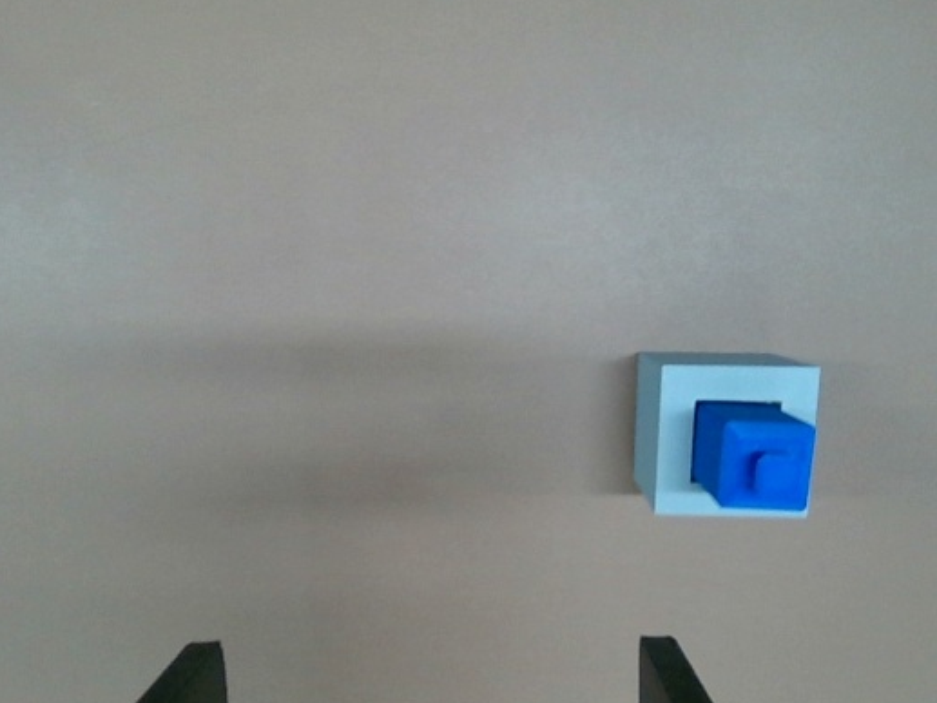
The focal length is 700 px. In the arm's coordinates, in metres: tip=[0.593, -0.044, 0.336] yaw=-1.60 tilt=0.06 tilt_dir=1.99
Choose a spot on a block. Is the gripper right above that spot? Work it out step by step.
Block: at (751, 448)
Going straight down, the gripper lands at: (497, 395)
Offset right in the picture: about 0.133 m
Offset up in the picture: about -0.008 m
Picture right, in the arm's axes = (cos(yaw), sin(yaw)) = (cos(-1.60), sin(-1.60)) = (-0.029, -1.000)
Picture up, in the arm's axes = (-sin(yaw), cos(yaw)) = (1.000, -0.029)
Move = offset right * picture right + offset up * picture up = 0.133 * (-0.029, -1.000) + (-0.008) * (1.000, -0.029) = (-0.012, -0.133) m
New position = tip + move = (0.593, -0.044) + (-0.012, -0.133) = (0.581, -0.177) m
Length of the move = sqrt((-0.012)^2 + (-0.133)^2) = 0.134 m
Lined up (within 0.02 m)? 0.134 >= 0.02, so no
